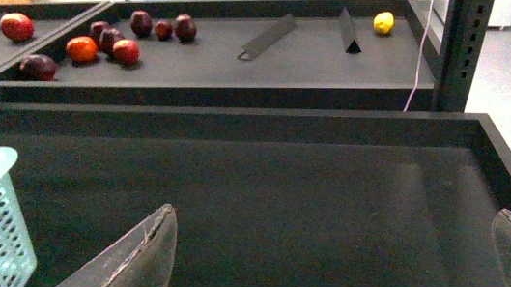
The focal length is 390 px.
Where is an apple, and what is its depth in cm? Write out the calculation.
Position in the image: (15, 24)
Opposite edges: (17, 13), (17, 42)
Span in pixels = 42 - 13 = 29 px
True span ~ 10.9 cm
Distance from the camera = focal length * true span / span in pixels = 390 * 10.9 / 29 = 146.6 cm
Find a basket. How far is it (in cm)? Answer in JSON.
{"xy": [14, 251], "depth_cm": 49.5}
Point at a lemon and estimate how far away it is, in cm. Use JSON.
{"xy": [384, 19], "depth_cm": 131.9}
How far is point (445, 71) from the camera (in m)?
0.775
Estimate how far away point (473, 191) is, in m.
0.683
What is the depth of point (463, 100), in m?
0.796
